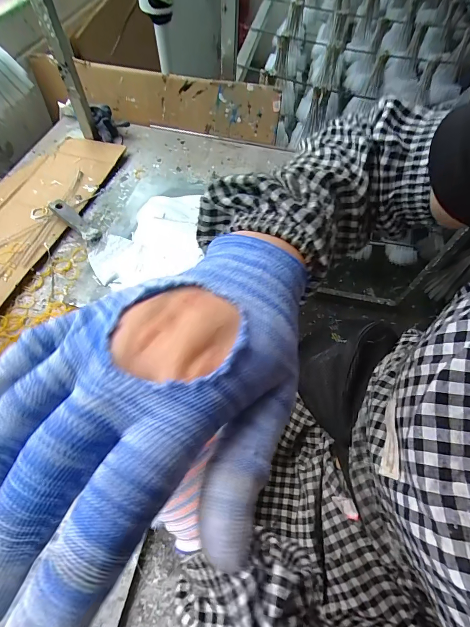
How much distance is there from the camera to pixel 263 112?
26.37 inches

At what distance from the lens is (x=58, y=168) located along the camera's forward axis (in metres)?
0.631

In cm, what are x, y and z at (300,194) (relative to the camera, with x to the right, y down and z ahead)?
(4.3, -7.9, 21.1)

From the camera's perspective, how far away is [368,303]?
1.258m

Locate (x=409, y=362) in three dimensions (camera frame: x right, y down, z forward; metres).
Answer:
(0.149, 0.042, 0.270)

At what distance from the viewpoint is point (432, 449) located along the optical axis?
211 millimetres

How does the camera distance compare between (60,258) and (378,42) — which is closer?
(60,258)

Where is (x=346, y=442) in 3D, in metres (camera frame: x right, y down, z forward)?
(0.153, 0.177, 0.436)

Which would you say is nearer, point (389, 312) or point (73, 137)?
point (73, 137)

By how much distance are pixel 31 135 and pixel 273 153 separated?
0.566 meters

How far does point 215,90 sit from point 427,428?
70.3cm

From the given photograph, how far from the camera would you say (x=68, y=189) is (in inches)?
24.12

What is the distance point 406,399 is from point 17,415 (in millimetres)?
260

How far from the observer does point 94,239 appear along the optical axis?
0.542 meters

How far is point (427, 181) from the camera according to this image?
0.823ft

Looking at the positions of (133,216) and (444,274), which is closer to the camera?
(133,216)

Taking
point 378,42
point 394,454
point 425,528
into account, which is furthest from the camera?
point 378,42

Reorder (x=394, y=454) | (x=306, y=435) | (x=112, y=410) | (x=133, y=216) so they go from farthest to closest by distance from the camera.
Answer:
(x=133, y=216) > (x=306, y=435) > (x=394, y=454) > (x=112, y=410)

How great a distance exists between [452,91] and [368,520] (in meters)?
1.280

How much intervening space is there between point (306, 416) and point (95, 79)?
79.7cm

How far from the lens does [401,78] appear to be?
104.6 cm

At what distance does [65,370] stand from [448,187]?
28.4 cm

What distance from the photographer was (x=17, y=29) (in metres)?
0.697
